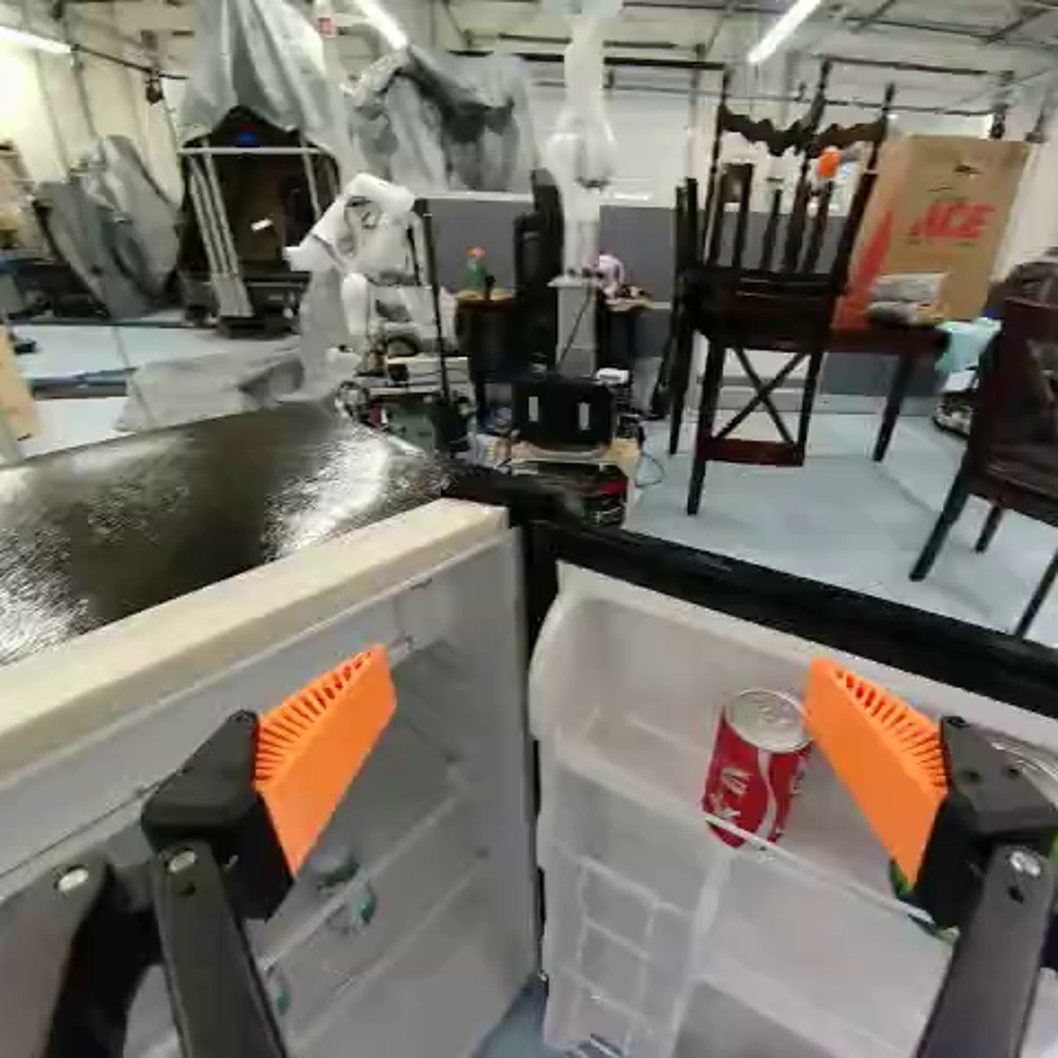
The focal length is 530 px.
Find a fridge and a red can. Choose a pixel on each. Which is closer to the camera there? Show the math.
Fridge: pixel (774, 948), depth ≈ 41.3 cm
Red can: pixel (761, 739), depth ≈ 31.4 cm
Compare the depths: 31.4 < 41.3
Closer to the camera: red can
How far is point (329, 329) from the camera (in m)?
2.644
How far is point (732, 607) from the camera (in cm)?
34.6
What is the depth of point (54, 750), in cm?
22.1
